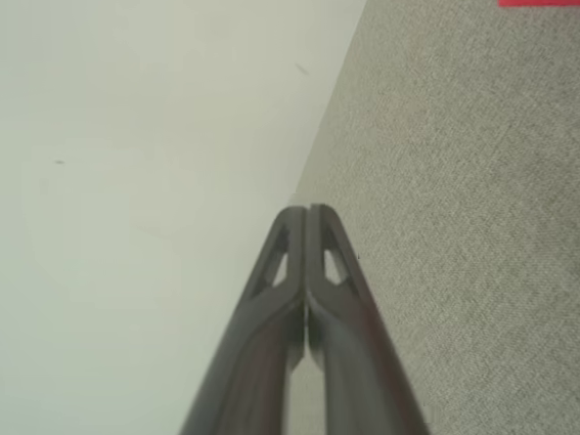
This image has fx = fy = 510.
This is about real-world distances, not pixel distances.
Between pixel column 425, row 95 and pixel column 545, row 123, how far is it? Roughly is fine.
Estimated: 4 inches.
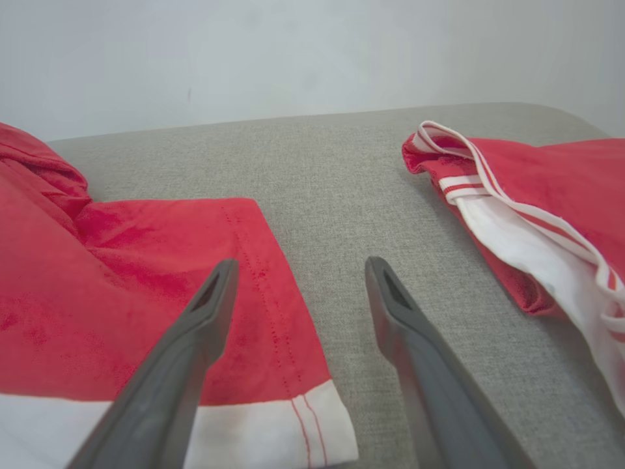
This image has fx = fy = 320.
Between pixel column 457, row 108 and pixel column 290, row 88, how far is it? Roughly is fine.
Estimated: 10 inches.
